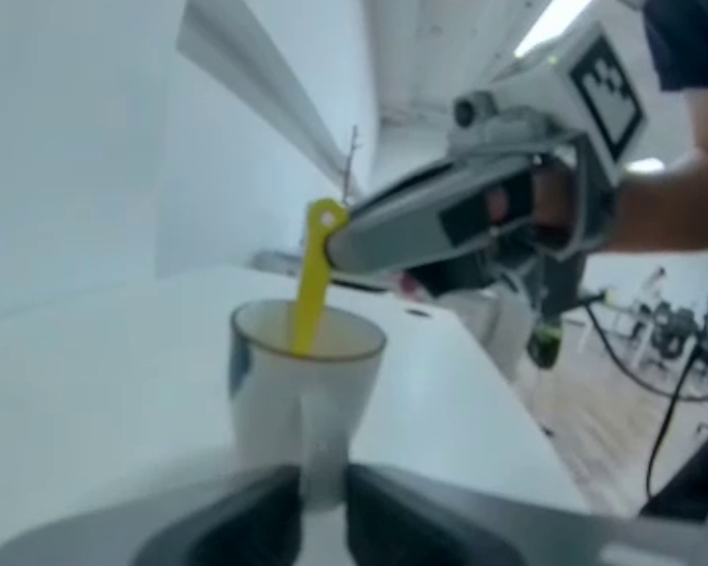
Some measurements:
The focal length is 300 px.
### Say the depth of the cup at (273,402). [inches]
4.4 in

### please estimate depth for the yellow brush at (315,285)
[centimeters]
14.9 cm

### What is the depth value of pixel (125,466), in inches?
4.7 in

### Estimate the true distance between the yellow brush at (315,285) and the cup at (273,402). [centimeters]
6.1 cm

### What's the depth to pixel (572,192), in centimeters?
13.6 cm

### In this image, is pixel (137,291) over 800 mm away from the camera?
No

